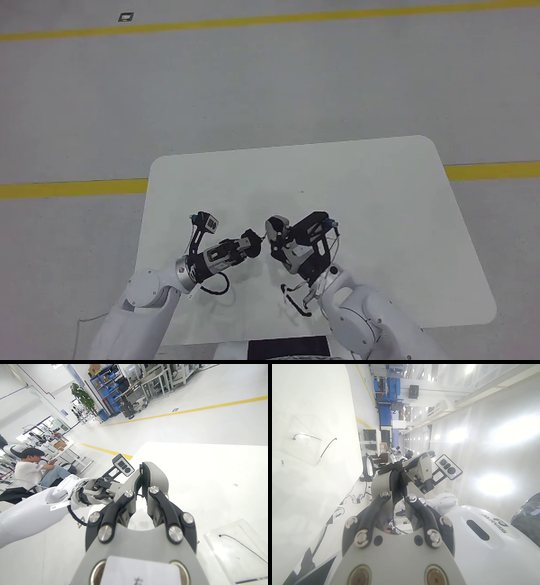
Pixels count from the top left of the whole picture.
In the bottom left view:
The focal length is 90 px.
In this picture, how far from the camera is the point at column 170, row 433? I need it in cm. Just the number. 187
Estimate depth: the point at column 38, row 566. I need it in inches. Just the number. 52
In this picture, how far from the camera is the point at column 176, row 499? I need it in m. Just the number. 0.35
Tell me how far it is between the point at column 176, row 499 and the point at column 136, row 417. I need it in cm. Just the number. 365
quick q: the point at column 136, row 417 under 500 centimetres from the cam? Yes
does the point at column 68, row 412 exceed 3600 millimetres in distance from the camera Yes
